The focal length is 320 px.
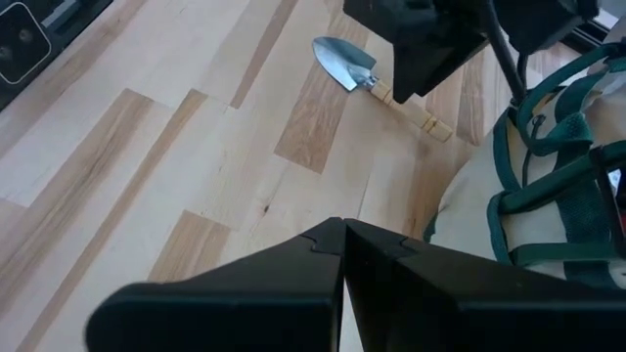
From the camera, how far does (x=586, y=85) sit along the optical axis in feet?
0.696

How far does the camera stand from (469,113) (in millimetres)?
374

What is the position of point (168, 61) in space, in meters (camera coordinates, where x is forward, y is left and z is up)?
(0.277, 0.127, 0.102)

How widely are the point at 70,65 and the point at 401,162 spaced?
297 mm

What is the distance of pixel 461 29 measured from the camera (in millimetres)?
226

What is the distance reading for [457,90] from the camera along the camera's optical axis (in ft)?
1.258

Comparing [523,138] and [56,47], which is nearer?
[523,138]

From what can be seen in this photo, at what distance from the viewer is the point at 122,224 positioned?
0.718 feet

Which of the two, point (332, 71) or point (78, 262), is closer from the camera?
point (78, 262)

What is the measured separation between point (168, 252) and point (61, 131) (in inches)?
4.70

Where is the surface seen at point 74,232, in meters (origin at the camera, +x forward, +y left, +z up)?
(0.208, 0.158, -0.036)

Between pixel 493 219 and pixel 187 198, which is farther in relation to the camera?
pixel 187 198

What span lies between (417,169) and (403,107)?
0.074m

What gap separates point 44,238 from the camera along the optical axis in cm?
20.2

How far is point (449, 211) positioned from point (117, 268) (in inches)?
10.00

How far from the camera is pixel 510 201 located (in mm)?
193

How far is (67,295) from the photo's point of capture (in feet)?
0.639

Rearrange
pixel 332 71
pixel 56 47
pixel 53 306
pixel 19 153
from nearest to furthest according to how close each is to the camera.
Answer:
pixel 53 306 < pixel 19 153 < pixel 56 47 < pixel 332 71

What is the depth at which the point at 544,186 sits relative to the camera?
174 millimetres

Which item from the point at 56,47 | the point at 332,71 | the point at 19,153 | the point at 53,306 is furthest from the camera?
the point at 332,71

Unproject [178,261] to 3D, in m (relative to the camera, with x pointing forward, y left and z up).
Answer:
(0.221, 0.094, -0.059)

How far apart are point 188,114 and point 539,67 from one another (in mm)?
490
